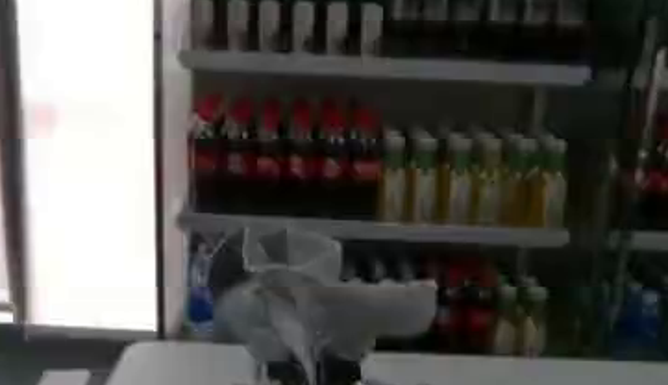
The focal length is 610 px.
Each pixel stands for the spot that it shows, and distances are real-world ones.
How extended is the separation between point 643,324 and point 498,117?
0.631 m

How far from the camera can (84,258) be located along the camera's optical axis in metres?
2.024

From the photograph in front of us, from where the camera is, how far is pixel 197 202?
4.600 feet

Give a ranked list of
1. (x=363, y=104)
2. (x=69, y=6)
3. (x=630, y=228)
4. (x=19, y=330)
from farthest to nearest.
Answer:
(x=19, y=330) → (x=69, y=6) → (x=363, y=104) → (x=630, y=228)

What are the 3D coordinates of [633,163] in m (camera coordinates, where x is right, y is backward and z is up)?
(0.598, -1.293, 0.056)

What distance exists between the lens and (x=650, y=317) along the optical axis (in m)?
1.481

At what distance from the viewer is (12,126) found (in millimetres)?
1889

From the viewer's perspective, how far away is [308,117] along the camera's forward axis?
1430 millimetres

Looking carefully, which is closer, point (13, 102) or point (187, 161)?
point (187, 161)

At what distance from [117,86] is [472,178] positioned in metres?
1.160

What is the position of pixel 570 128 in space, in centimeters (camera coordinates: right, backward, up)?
(54.0, -147.4, 14.5)

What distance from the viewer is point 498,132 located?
1525 millimetres

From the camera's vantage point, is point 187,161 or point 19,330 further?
point 19,330

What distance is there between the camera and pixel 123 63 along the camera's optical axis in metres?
1.900

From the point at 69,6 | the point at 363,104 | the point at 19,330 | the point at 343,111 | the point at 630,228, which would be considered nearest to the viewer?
the point at 630,228

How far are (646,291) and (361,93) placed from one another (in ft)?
2.780

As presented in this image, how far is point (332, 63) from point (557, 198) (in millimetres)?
594

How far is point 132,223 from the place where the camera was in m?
2.008

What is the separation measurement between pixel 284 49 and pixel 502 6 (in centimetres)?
48.2

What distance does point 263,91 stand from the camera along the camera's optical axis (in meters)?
1.634

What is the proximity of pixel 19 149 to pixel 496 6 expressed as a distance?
4.921 ft

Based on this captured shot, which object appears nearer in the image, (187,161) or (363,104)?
(187,161)

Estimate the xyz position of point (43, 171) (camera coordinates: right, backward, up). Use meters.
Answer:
(-0.969, -1.951, 0.072)
